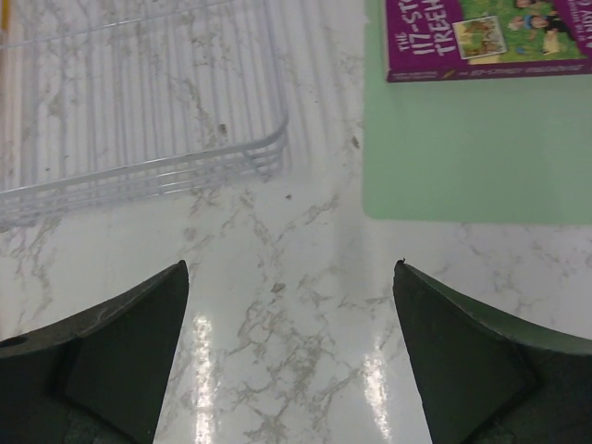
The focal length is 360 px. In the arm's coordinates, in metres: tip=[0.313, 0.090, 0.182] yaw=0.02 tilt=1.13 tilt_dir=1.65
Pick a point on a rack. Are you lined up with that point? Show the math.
Rack: pixel (186, 170)
Where the gripper would land if lowered straight down: (314, 298)
Error right in the image ≈ -0.121 m
Error up in the image ≈ 0.121 m
Image right, in the arm's axes = (cos(yaw), sin(yaw)) = (cos(0.02), sin(0.02)) = (1.000, 0.020)
Image up, in the arm's axes = (-sin(yaw), cos(yaw)) = (-0.020, 1.000)
Move = error right × image right + error up × image up = -0.121 × (1.000, 0.020) + 0.121 × (-0.020, 1.000) = (-0.123, 0.119) m
New position = tip + move = (0.313, 0.090) + (-0.123, 0.119) = (0.190, 0.209) m
Length of the move = √((-0.123)² + 0.119²) = 0.171 m
Lined up (within 0.02 m)? 0.171 ≥ 0.02, so no
